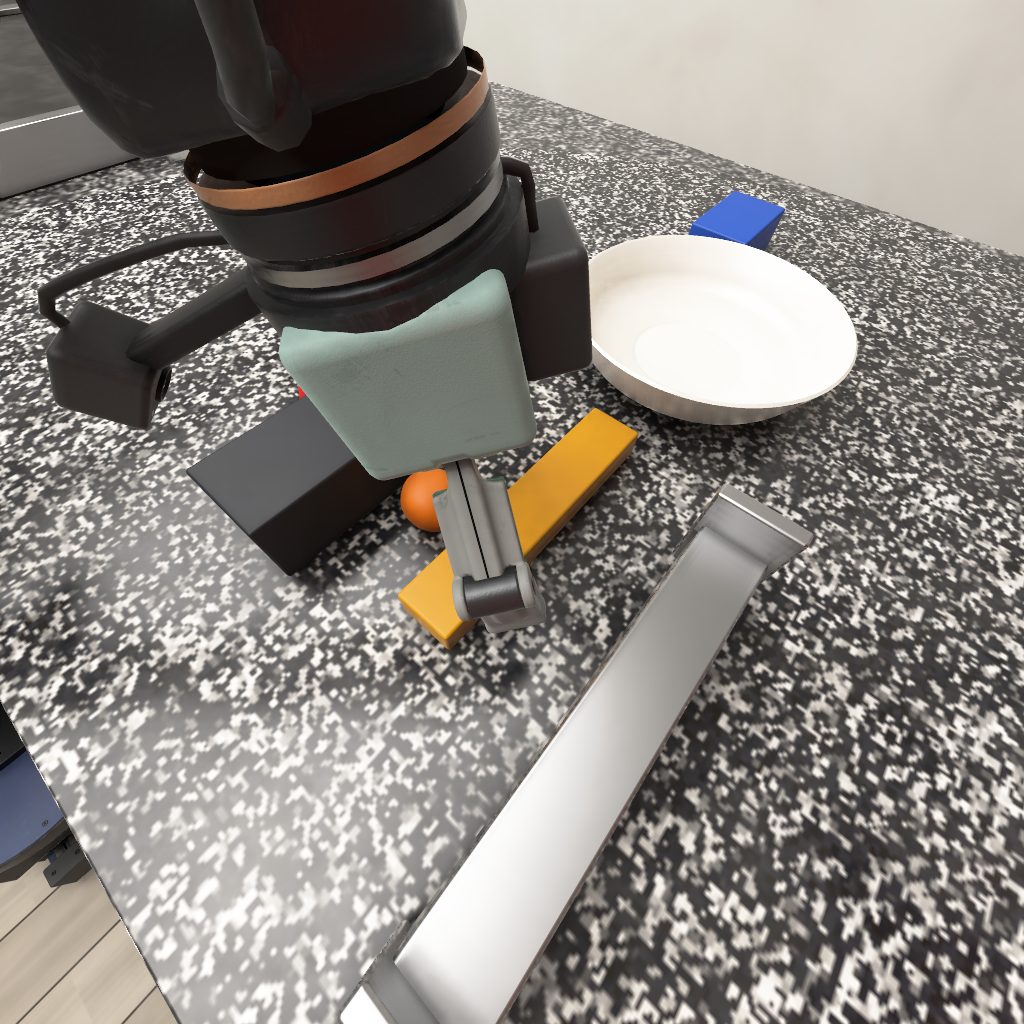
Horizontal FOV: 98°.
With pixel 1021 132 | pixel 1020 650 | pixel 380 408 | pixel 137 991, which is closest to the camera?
pixel 380 408

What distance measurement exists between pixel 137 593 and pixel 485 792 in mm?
217

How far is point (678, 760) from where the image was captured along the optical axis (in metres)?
0.209

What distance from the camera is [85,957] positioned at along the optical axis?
820 millimetres

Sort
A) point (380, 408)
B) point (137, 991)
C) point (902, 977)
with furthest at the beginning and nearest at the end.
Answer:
point (137, 991)
point (902, 977)
point (380, 408)

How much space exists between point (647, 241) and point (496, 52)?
1.059 metres

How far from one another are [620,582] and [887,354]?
331mm

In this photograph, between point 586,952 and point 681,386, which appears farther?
point 681,386

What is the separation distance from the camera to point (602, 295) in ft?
1.190

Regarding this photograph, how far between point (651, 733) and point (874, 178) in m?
1.031

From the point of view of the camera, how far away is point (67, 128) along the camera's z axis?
0.471 metres

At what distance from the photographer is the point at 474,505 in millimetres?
136

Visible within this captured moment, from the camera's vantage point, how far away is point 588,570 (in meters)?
0.259

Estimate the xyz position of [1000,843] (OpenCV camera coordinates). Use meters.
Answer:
(0.217, 0.147, 0.195)

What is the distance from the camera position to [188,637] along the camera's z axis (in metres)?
0.232

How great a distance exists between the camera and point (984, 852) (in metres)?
0.194

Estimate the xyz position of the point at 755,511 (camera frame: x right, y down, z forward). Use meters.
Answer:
(0.111, 0.000, 0.201)

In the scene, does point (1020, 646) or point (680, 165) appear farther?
point (680, 165)

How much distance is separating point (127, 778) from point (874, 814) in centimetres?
33.9

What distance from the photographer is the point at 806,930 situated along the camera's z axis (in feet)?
0.585

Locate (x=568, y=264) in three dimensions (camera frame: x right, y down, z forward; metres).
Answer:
(0.013, -0.059, 0.105)

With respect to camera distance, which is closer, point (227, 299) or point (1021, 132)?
point (227, 299)
